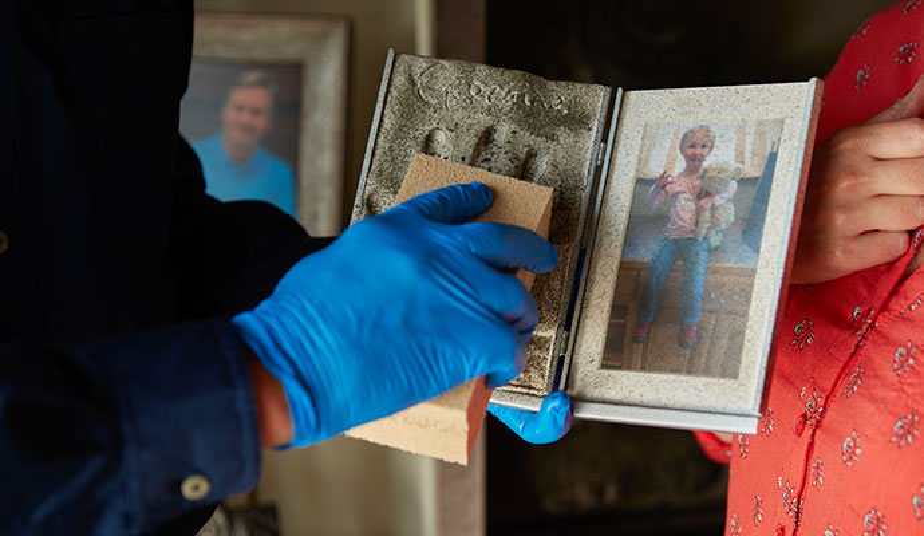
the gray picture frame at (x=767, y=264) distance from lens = 533 mm
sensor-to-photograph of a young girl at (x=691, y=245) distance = 556 mm
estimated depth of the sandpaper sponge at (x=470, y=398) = 523 mm
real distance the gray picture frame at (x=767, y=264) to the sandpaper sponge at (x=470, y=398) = 171 mm
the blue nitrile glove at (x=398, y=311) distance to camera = 518 mm
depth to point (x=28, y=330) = 610 mm
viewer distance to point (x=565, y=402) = 560 mm
